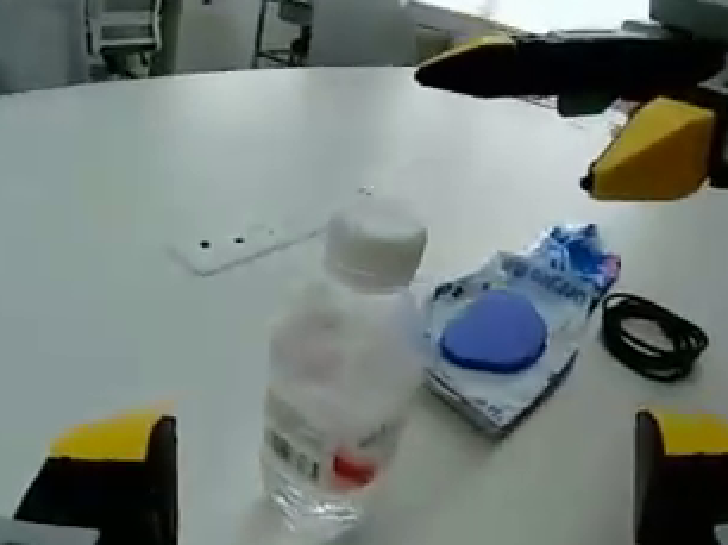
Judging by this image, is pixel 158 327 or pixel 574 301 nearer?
pixel 158 327

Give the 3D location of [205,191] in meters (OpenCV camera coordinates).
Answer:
(-0.173, -0.084, 0.523)

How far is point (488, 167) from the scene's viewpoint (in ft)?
2.538

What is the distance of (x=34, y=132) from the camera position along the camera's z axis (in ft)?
1.849

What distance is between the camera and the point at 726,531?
2.31 inches

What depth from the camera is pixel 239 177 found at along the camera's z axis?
1.867 ft

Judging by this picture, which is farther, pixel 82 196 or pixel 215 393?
pixel 82 196

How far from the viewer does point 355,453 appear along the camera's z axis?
18.3 centimetres

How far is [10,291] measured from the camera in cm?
32.1

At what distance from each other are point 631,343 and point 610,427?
123 millimetres

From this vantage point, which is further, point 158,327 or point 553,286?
point 553,286

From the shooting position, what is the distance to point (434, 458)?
0.957 ft

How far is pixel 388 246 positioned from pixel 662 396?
1.123 ft

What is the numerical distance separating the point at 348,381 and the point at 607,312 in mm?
354

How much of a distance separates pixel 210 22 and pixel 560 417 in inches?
134.44

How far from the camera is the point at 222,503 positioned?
23.9 cm

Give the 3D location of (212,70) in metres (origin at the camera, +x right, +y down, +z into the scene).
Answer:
(-1.095, -1.390, 3.220)

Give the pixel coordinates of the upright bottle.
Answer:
[341, 377]
